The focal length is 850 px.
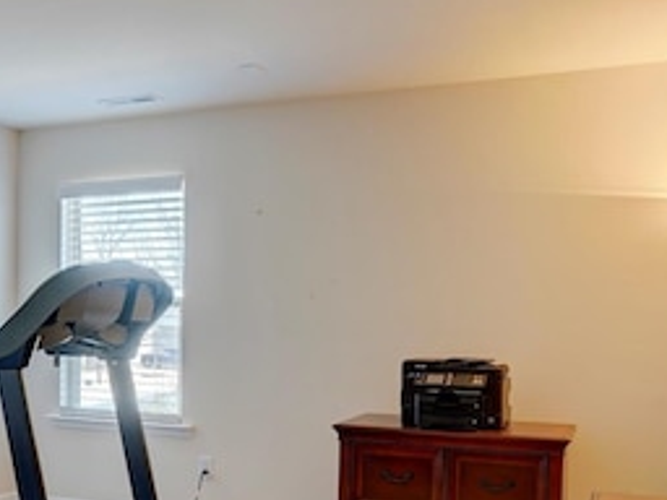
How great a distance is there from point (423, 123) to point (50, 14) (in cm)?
199

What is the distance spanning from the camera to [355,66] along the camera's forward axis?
13.5 ft

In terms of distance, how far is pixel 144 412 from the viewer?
4.88 m

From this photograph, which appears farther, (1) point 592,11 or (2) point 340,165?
(2) point 340,165

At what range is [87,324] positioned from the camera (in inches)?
129

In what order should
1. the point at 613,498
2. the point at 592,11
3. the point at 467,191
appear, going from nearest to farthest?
the point at 613,498
the point at 592,11
the point at 467,191

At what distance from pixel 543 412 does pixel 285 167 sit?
1837 mm

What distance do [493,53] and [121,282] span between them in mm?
1938

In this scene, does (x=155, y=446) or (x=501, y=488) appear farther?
(x=155, y=446)

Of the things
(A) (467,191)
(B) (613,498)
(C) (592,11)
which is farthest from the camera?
(A) (467,191)

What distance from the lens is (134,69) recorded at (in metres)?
4.05

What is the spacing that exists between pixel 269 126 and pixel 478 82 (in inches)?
44.1

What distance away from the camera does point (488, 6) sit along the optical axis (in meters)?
3.39

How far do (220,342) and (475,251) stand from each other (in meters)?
1.48

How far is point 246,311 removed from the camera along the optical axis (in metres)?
4.72

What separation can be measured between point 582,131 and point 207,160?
77.5 inches

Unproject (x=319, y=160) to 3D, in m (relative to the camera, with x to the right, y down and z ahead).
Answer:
(-0.10, -0.48, 4.65)

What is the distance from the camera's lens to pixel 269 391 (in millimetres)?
4644

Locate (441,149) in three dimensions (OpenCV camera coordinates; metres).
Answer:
(0.52, -0.50, 4.46)

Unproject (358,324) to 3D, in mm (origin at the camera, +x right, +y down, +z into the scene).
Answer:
(113, 399, 4522)

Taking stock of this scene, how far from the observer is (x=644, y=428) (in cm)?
407

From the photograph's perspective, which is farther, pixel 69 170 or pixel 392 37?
pixel 69 170

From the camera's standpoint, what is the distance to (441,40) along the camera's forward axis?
3.77m
